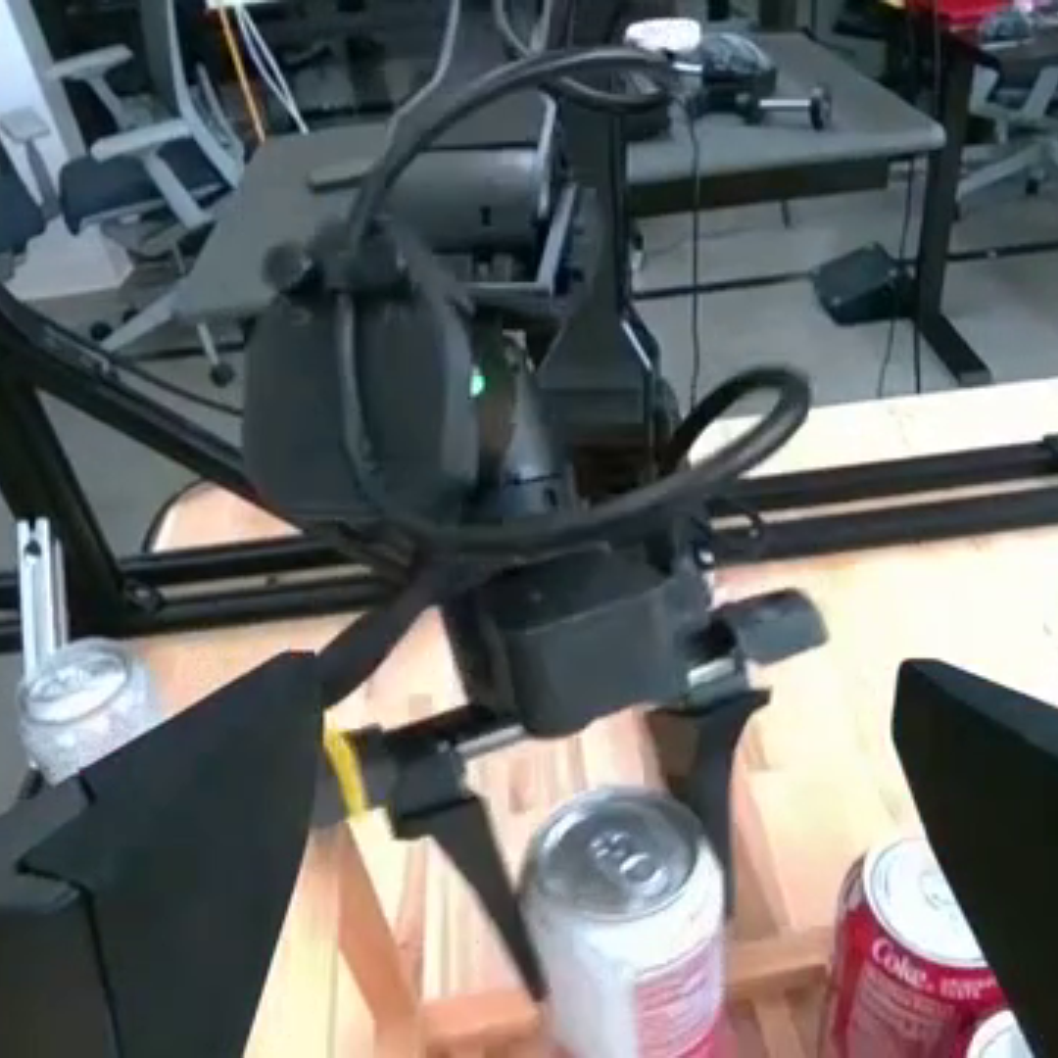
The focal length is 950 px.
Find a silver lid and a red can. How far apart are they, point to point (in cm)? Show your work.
Silver lid: pixel (615, 847), depth ≈ 30.1 cm
Red can: pixel (915, 983), depth ≈ 30.7 cm
Difference in the image plane ≈ 10.9 cm
Depth difference = 30.7 - 30.1 = 0.6 cm
Straight-line distance = √(difference in the image plane² + depth difference²) = √(10.9² + 0.6²) = 10.9 cm
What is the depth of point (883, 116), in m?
0.97
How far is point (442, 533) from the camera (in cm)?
22.7
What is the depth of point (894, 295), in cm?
270.8
